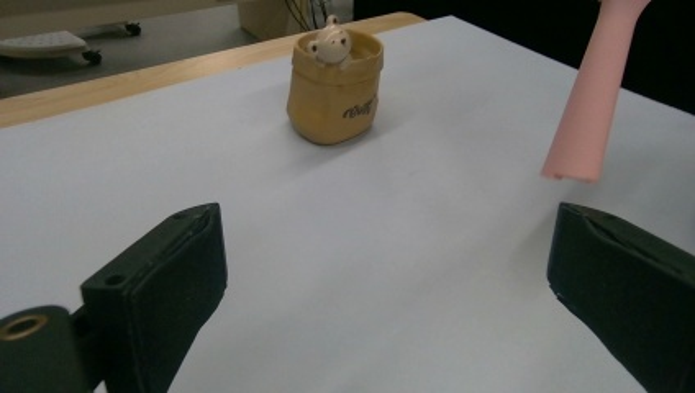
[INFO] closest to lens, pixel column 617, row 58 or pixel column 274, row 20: pixel column 617, row 58
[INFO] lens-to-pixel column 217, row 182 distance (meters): 0.28
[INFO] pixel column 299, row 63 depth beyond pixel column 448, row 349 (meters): 0.09
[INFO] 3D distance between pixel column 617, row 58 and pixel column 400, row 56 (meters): 0.32
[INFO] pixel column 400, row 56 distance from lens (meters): 0.48
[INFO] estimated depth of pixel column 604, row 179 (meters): 0.33
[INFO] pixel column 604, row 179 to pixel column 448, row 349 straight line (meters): 0.24
